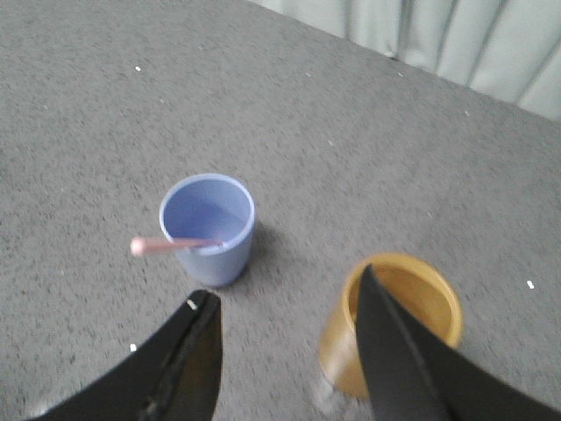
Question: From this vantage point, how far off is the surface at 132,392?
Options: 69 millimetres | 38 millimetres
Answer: 69 millimetres

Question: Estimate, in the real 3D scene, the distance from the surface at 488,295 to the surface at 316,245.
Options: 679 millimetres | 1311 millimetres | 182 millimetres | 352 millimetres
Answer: 182 millimetres

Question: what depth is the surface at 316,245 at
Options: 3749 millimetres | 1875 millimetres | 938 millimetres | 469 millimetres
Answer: 469 millimetres

